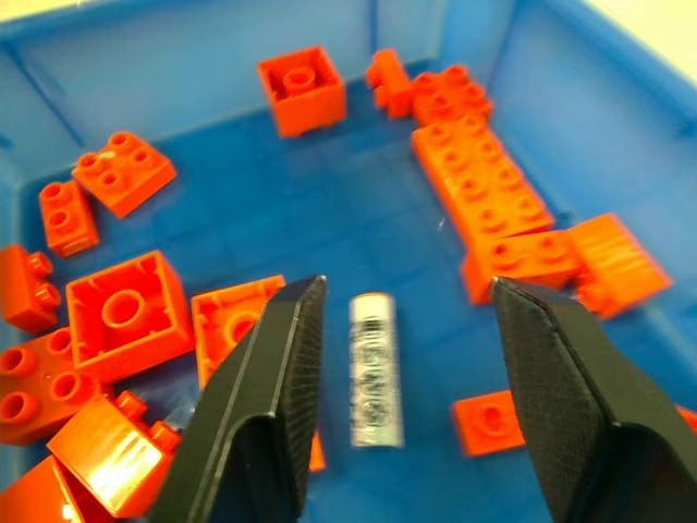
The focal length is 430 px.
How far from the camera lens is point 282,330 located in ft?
0.24

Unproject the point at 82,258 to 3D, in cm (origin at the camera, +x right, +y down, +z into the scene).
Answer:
(-11.0, -0.1, 17.9)

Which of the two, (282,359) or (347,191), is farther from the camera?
(347,191)

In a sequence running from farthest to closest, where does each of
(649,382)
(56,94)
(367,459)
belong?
(56,94) > (367,459) > (649,382)

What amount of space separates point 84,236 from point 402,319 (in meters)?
0.14

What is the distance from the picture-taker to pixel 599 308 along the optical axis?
148 millimetres

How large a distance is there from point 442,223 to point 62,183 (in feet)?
0.55

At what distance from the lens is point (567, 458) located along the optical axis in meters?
0.07

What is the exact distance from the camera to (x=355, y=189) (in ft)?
0.63

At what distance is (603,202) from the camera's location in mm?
159

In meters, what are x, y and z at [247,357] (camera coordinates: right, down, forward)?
(-0.016, 0.016, 0.070)

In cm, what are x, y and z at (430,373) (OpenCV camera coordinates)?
(3.0, 3.8, 14.7)

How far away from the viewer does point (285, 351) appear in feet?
0.23

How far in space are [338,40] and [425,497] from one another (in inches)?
7.82

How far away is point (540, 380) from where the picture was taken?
7.7cm

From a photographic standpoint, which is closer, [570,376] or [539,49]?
[570,376]

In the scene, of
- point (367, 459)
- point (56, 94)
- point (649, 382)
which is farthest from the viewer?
point (56, 94)

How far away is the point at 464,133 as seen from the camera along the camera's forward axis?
186 millimetres

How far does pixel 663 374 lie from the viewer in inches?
5.71

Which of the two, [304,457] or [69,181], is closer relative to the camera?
[304,457]

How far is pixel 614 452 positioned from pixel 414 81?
7.27 inches

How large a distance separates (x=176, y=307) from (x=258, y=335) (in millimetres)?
83

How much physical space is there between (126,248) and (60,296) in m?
0.03
